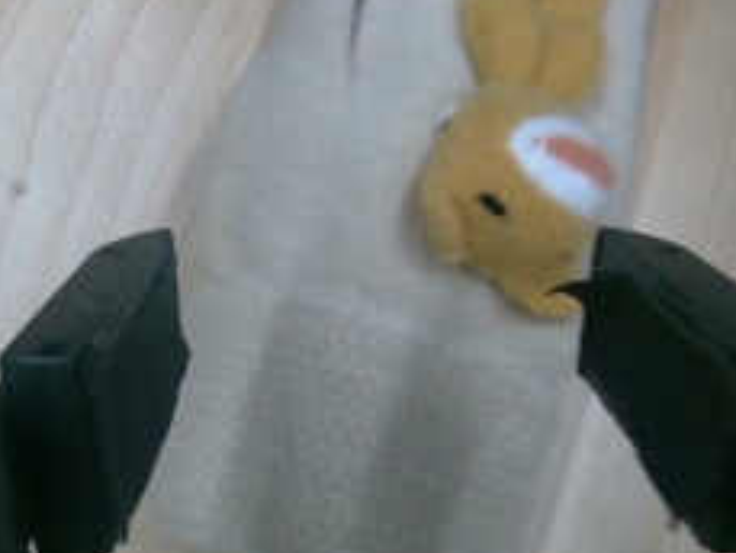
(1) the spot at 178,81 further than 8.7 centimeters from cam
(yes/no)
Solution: Yes.
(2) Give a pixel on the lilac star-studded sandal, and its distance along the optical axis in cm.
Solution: The camera can't see the lilac star-studded sandal from here.
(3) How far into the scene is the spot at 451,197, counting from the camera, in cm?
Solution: Its depth is about 13.5 centimeters.
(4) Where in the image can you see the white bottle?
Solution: The camera can't see the white bottle from here.
